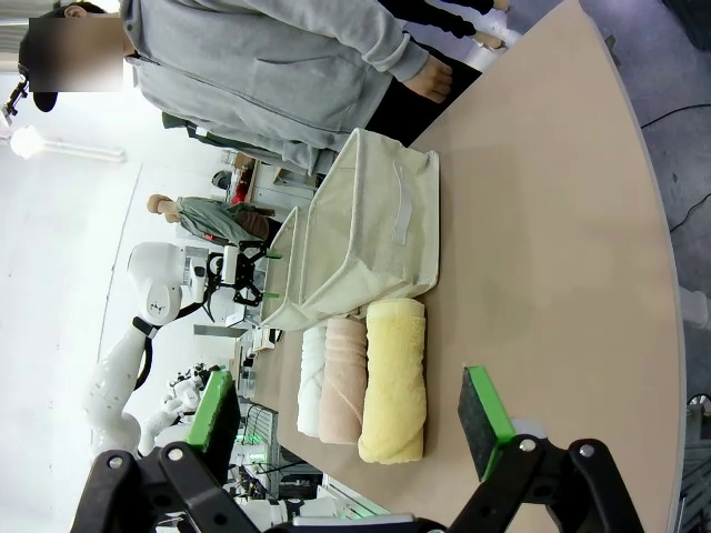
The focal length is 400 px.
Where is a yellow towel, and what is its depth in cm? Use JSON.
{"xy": [396, 399], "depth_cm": 47.8}
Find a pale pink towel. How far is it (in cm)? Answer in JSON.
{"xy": [344, 372], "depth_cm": 64.8}
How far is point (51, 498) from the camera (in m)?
3.097
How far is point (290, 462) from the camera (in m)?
2.132
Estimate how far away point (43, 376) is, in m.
3.573
